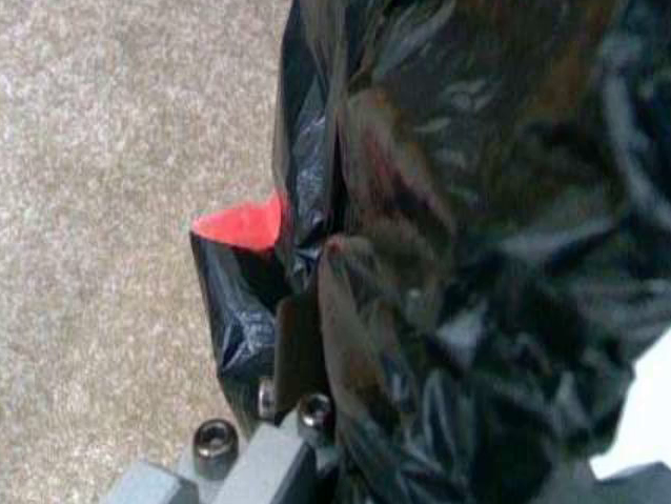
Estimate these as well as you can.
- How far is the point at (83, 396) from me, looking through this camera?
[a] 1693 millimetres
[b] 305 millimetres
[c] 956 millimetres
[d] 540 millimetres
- [b]
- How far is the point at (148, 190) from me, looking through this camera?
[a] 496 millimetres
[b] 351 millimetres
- [b]
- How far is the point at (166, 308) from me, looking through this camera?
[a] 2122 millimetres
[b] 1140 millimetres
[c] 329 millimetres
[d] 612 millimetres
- [c]
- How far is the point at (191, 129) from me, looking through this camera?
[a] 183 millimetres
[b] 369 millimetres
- [b]
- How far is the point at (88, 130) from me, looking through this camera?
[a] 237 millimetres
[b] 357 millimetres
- [b]
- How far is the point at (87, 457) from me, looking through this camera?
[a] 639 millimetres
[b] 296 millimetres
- [b]
